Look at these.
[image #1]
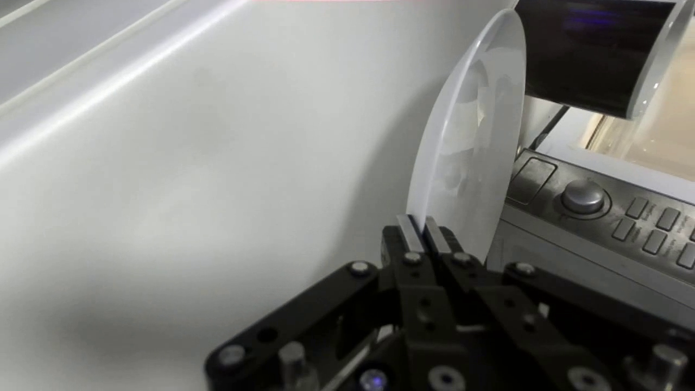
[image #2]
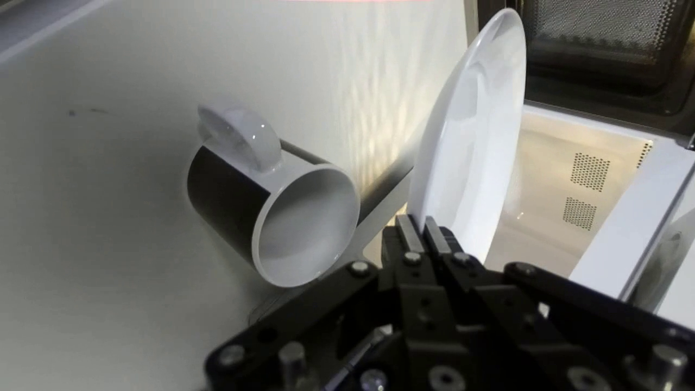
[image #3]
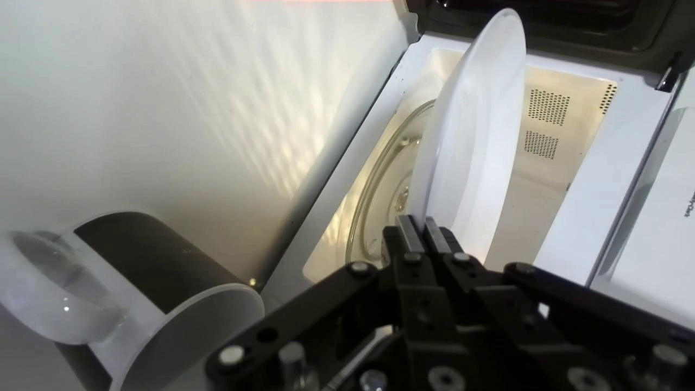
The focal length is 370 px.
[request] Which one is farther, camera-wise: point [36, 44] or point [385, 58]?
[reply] Of point [36, 44] and point [385, 58], the camera is farther from point [385, 58].
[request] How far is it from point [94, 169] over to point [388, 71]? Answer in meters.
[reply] A straight line from point [94, 169] to point [388, 71] would be 0.312 m long.
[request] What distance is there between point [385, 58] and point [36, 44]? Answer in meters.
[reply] Measured in 3D, the distance from point [385, 58] to point [36, 44] is 0.311 m.
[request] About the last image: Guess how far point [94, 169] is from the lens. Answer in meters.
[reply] The estimated depth of point [94, 169] from the camera is 0.214 m.
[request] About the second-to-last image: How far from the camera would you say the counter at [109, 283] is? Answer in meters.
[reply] The camera is separated from the counter at [109, 283] by 0.270 m.
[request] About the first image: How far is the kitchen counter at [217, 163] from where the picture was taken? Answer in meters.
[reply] The z-distance from the camera to the kitchen counter at [217, 163] is 0.162 m.
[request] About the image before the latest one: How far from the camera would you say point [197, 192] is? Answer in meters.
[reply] Point [197, 192] sits 0.267 m from the camera.
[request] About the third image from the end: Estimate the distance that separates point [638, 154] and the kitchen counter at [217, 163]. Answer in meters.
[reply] Measured in 3D, the distance from point [638, 154] to the kitchen counter at [217, 163] is 0.773 m.
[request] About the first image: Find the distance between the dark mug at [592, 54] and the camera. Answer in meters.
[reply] The distance between the lens and the dark mug at [592, 54] is 0.252 m.
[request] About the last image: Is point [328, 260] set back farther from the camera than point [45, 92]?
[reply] yes
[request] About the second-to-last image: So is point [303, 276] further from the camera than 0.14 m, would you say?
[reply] yes
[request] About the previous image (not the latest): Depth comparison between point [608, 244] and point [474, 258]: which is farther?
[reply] Measured from the camera, the farther of point [608, 244] and point [474, 258] is point [608, 244].
